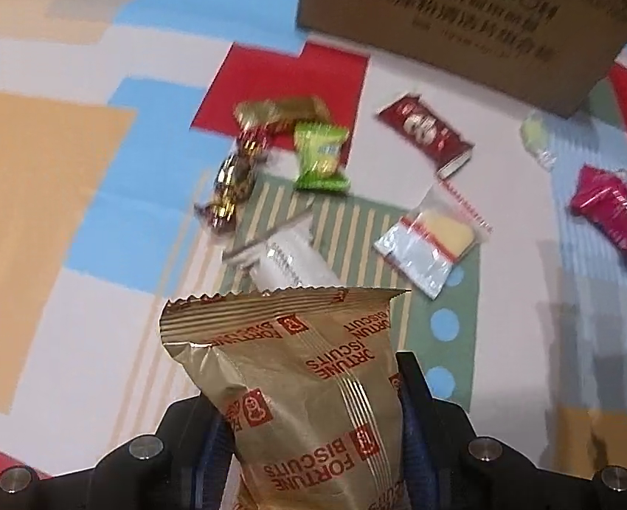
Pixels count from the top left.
<question>What's the range from the camera to the surface at (254, 461) in centimeters?</question>
<answer>9.0 cm</answer>
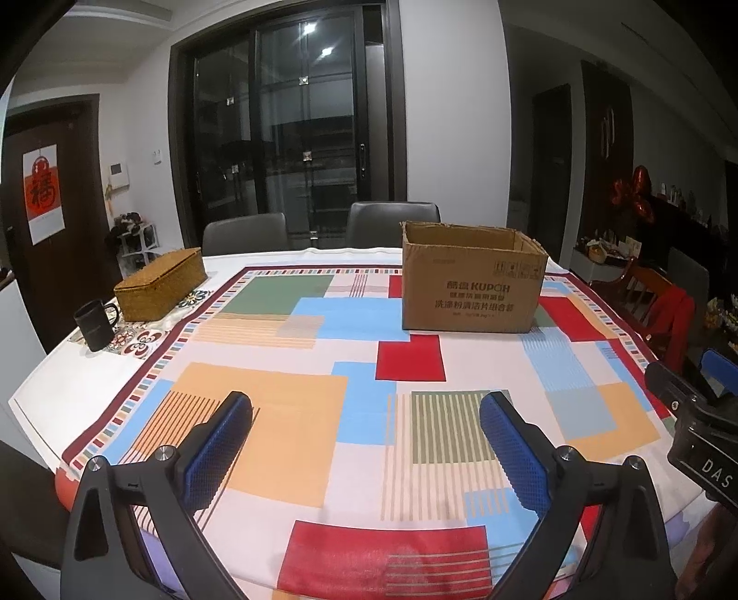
<question>What's the range from the camera to the surface at (362, 224) in centimeters?</question>
<answer>110.5 cm</answer>
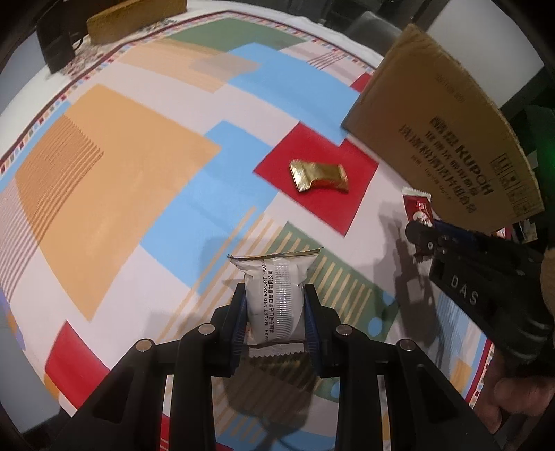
<question>What's the range from the camera to the surface at (291, 333) in centimeters?</question>
<answer>9.6 cm</answer>
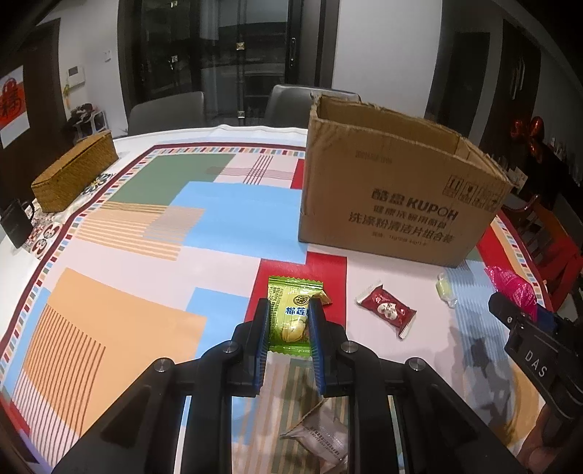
<question>What's the range from the camera to the surface at (337, 430) in centimeters?</question>
<answer>11.8 cm</answer>
